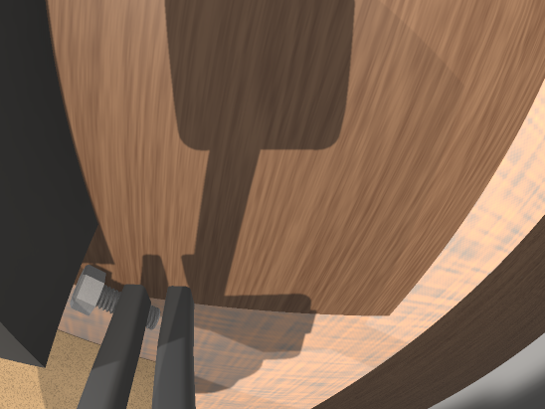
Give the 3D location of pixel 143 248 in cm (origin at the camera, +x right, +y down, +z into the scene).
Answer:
(-5.2, 1.8, 12.5)

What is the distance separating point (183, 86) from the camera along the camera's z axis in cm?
8.6

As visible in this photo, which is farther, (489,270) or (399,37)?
(489,270)

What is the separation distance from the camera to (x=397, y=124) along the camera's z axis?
9.9 centimetres

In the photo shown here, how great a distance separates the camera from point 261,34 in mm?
79

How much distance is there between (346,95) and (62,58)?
0.279ft

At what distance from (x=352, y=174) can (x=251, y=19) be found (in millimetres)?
61

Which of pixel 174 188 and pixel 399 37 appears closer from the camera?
pixel 399 37

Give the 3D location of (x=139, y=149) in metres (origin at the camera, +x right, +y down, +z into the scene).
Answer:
(-0.042, -0.018, 0.098)

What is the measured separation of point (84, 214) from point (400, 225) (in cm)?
12.2

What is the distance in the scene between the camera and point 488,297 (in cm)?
199.8

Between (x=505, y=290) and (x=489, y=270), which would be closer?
(x=489, y=270)

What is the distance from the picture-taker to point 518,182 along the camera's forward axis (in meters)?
0.12

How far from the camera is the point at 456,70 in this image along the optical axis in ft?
0.29

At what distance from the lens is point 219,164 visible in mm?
104

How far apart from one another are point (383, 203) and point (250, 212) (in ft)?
0.17

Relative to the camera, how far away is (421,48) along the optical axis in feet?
0.27
